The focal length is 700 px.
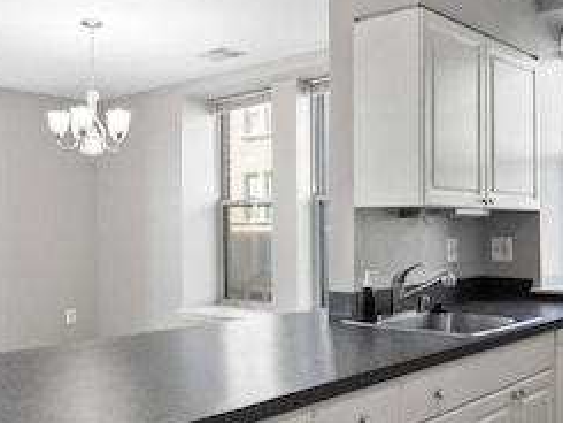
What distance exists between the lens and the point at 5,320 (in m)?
5.58

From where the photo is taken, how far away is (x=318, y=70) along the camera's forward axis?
479cm

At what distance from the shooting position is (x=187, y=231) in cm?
554

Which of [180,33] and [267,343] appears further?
[180,33]

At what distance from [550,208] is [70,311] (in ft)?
13.5

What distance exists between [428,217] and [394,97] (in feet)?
2.44

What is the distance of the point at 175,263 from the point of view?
5.57 metres

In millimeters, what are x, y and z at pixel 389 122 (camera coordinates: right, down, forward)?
(431, -353, 2791)

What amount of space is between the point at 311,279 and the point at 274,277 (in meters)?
0.29

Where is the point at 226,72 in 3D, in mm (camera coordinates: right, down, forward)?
(-415, -1042, 5238)

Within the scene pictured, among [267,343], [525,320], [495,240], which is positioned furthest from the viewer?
[495,240]

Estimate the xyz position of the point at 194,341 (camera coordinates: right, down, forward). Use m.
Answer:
(-0.30, 0.44, 2.36)

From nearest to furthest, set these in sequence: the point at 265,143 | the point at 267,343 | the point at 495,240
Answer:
the point at 267,343 < the point at 495,240 < the point at 265,143

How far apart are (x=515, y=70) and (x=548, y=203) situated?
2.42ft

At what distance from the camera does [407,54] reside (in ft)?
9.03

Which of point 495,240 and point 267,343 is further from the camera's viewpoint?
point 495,240

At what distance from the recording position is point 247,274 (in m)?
5.60

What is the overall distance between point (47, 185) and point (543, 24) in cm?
410

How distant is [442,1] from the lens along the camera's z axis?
2.90 m

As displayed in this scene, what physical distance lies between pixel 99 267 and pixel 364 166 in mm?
3965

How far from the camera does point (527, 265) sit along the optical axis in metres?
3.62

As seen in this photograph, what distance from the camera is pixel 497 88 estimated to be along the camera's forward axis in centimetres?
319

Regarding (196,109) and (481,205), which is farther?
(196,109)
